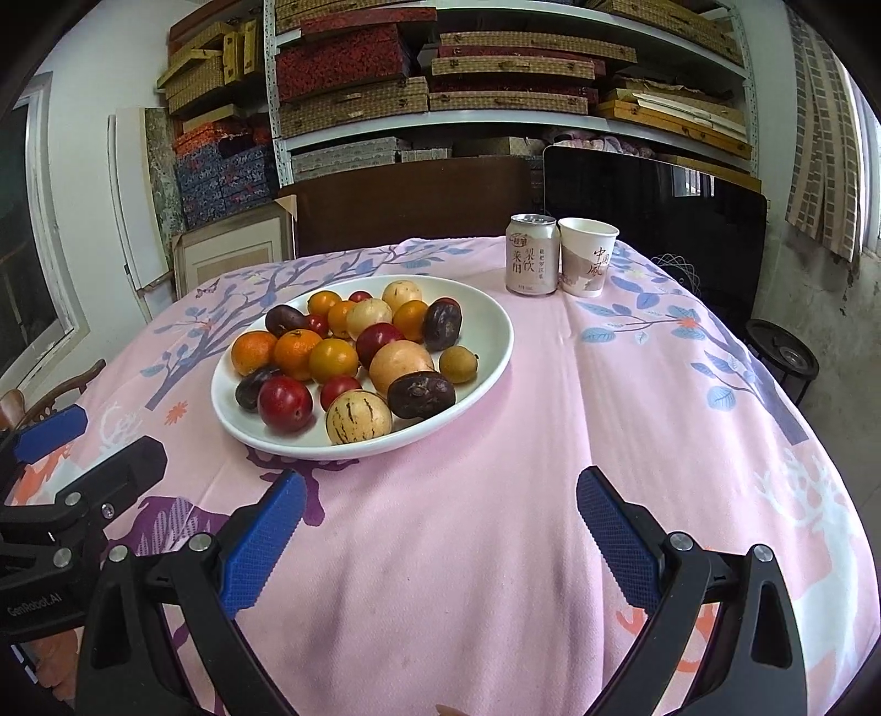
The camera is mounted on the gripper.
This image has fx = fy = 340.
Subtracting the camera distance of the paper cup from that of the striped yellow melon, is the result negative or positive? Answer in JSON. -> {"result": "negative"}
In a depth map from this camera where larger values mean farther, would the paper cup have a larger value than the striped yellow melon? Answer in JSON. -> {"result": "yes"}
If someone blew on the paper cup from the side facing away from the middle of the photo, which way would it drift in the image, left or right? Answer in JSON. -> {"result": "left"}
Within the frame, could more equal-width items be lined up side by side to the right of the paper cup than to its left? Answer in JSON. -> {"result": "no"}
